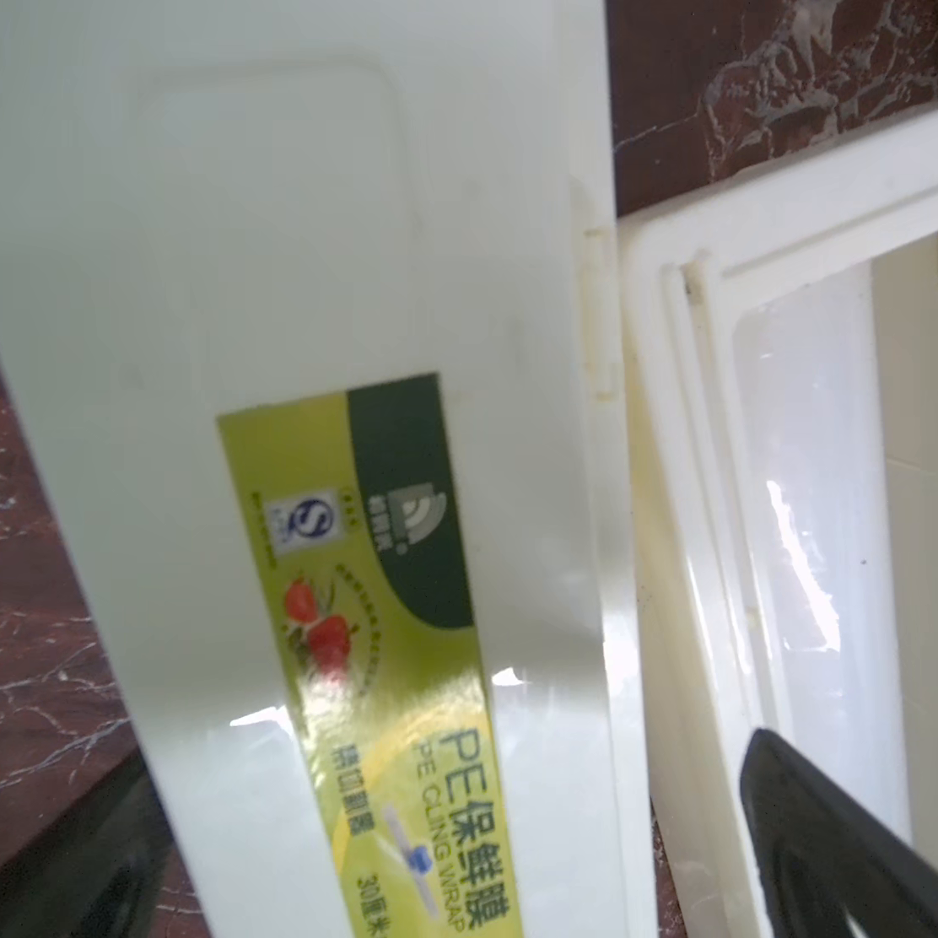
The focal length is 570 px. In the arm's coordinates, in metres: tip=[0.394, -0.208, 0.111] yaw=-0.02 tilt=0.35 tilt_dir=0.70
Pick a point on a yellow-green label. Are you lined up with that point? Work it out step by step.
Yellow-green label: pixel (340, 463)
Where the gripper would land: (460, 756)
Error right in the image ≈ -0.017 m
Error up in the image ≈ 0.051 m
Image right, in the arm's axes = (cos(yaw), sin(yaw)) = (cos(-0.02), sin(-0.02)) = (1.000, -0.020)
Image up, in the arm's axes = (-sin(yaw), cos(yaw)) = (0.020, 1.000)
Move = error right × image right + error up × image up = -0.017 × (1.000, -0.020) + 0.051 × (0.020, 1.000) = (-0.016, 0.051) m
Goal = tip + move = (0.394, -0.208) + (-0.016, 0.051) = (0.378, -0.157) m
Distance to move = √((-0.016)² + 0.051²) = 0.053 m
Lined up (within 0.02 m)? 0.053 ≥ 0.02, so no
